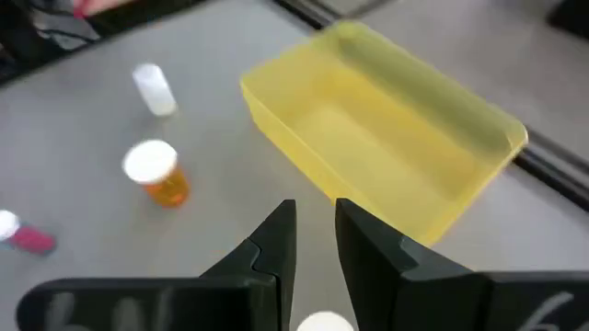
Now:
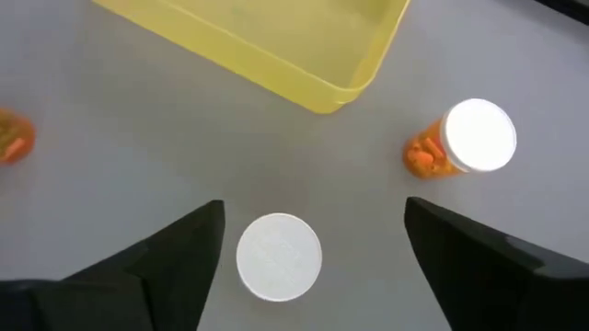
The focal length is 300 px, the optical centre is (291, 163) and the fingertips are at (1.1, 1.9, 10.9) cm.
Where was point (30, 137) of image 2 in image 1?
[185, 195]
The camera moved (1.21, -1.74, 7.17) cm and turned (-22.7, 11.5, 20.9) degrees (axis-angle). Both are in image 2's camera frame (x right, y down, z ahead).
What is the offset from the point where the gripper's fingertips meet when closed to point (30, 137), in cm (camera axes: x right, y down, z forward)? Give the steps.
Match in image 1: (185, 195)
Lens distortion: small
Without the rotation = (185, 195) rotated by (22.7, -11.5, -20.9) degrees = (108, 126)
Shift in x = 108 − 30 = 78 px
Pixels from centre = 108 − 291 = -183 px
Depth = (focal length × move right − pixels from centre × move ahead) / shift = (300 × 1.21 − (-183) × 7.17) / 78 = (363 − (-1312.11)) / 78 = 1675.11 / 78 = 21.5 cm
Right of the camera ≈ -19.0 cm
Down from the camera ≈ -1.9 cm
Offset = (right, down, depth) − fingertips = (-19.0, -1.9, 21.5) − (1.1, 1.9, 10.9) = (-20.1, -3.8, 10.6) cm
Between the fingers? no
